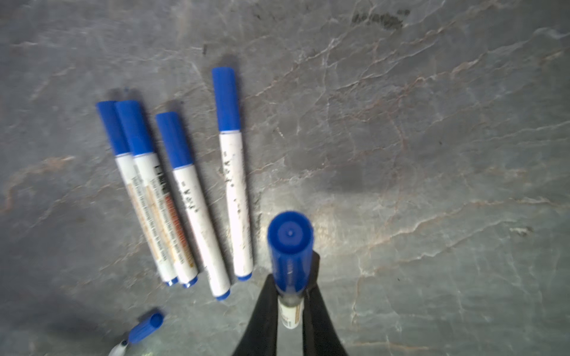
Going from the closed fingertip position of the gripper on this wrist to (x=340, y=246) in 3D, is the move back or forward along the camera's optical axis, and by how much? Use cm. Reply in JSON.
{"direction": "forward", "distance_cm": 4.8}

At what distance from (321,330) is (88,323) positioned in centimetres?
29.3

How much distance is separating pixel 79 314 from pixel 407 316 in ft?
1.056

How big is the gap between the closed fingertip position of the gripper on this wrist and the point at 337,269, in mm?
67

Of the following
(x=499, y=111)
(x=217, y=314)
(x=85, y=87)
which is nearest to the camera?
(x=499, y=111)

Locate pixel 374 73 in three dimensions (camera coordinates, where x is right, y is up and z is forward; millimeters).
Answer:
(48, 52, 112)

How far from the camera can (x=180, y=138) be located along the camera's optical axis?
134 mm

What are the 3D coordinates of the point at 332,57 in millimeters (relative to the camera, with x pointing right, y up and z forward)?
(25, 61, 114)

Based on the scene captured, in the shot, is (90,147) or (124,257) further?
(124,257)

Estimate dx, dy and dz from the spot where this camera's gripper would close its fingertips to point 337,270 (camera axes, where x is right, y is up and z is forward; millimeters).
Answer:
(37, -18, 53)

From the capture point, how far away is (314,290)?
0.079 m

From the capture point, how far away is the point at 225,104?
0.390 ft

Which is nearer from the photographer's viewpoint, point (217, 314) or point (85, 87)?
point (85, 87)

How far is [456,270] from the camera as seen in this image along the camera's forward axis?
13.3cm

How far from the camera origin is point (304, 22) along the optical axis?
11.2 cm

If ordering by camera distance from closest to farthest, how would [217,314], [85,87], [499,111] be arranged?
[499,111] → [85,87] → [217,314]

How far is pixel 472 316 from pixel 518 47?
0.520 feet

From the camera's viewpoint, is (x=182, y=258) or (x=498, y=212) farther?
(x=182, y=258)

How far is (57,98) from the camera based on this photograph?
152 mm

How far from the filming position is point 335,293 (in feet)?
0.503

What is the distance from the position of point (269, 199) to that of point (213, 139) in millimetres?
56

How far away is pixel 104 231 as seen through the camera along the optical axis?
0.178m

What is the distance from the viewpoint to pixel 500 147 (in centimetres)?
11.1

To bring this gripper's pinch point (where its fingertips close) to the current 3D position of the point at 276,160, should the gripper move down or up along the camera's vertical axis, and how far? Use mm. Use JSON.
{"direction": "up", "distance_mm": 57}

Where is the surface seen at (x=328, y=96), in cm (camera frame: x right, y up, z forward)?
(2.4, 4.2, 11.9)

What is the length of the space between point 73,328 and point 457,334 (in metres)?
0.373

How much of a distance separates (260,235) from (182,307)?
0.366ft
